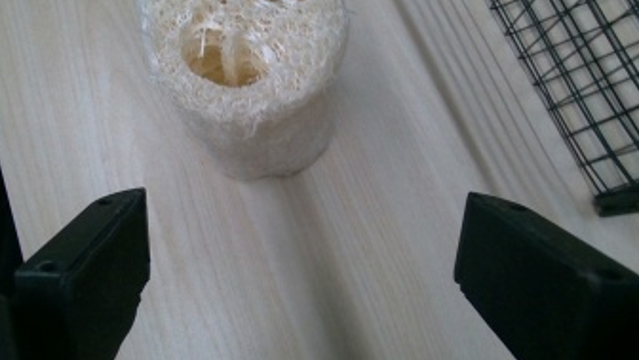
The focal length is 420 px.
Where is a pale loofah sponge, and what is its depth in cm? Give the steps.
Position in the image: (244, 14)
Endpoints: (151, 65), (337, 65)
Span in the image = 337 - 151 = 186 px
True span: about 5.3 cm
Distance from the camera = focal length * true span / span in the image = 420 * 5.3 / 186 = 12.0 cm
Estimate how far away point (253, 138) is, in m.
0.127
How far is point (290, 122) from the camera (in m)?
0.125
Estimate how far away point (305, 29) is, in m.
0.117
